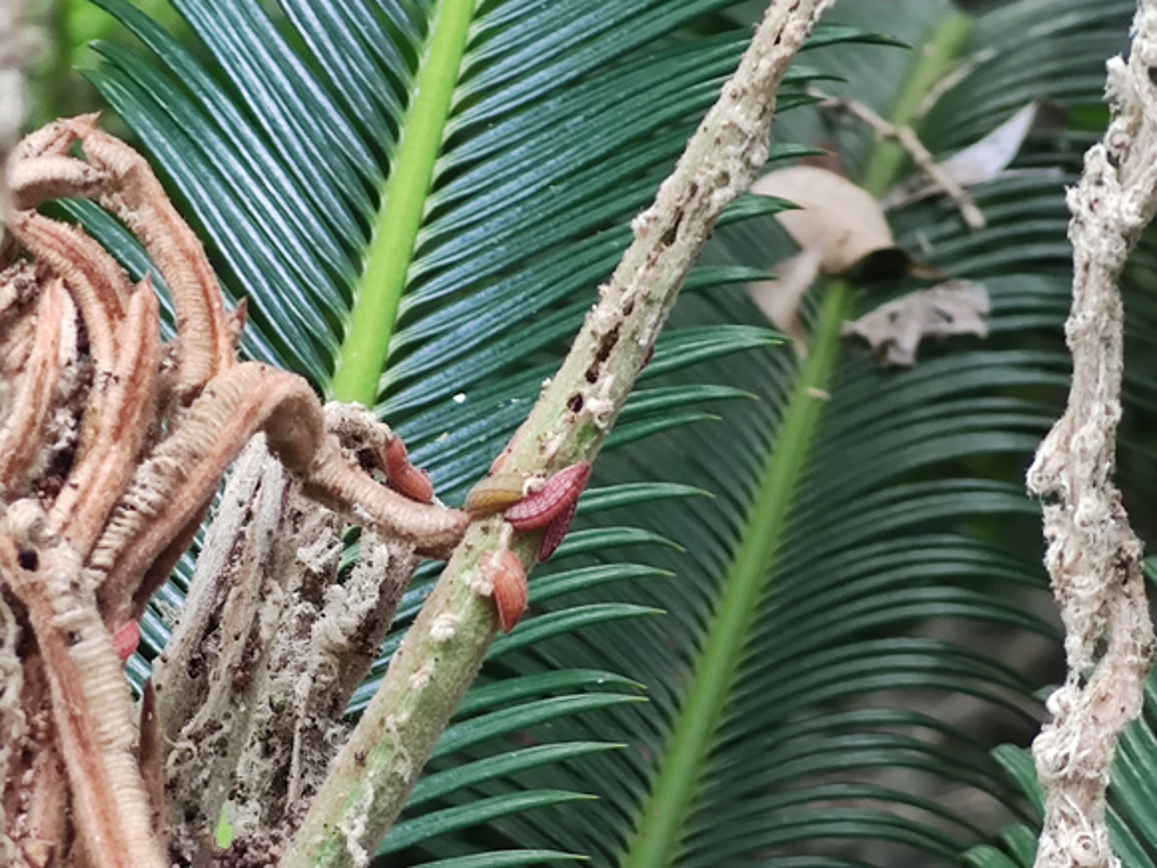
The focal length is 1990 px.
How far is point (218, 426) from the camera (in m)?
0.350
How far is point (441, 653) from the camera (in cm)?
36.1
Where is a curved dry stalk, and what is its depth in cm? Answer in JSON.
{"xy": [216, 453], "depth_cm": 34.9}
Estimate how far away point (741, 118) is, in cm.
37.4
